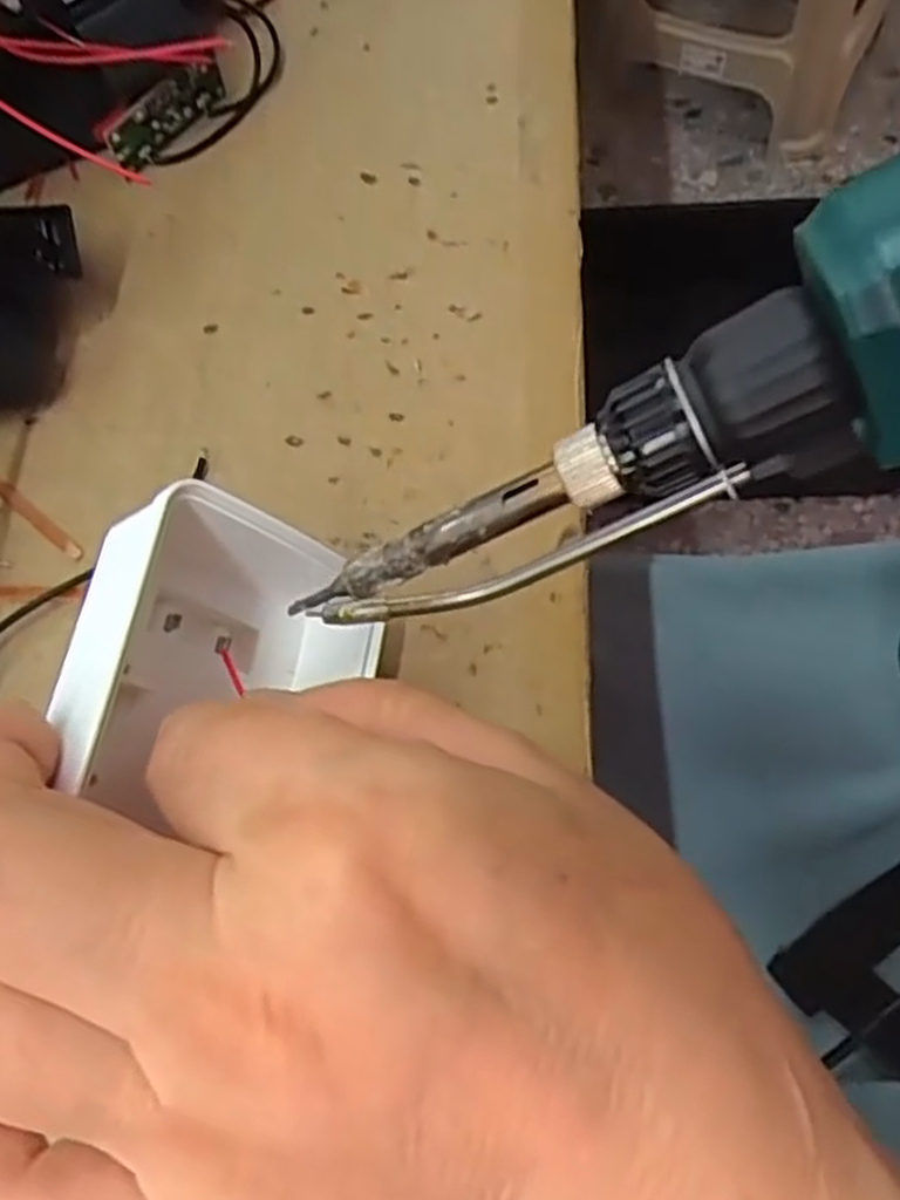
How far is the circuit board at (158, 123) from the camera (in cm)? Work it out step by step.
Endpoints: (112, 153), (221, 71)
Physical span ≈ 4.0 cm
Span in the image = √((221 - 112)² + (153 - 71)²) = 136 px
Focal length ≈ 930 px
Depth = focal length · physical span / span in the image = 930 · 4.0 / 136 = 27.4 cm
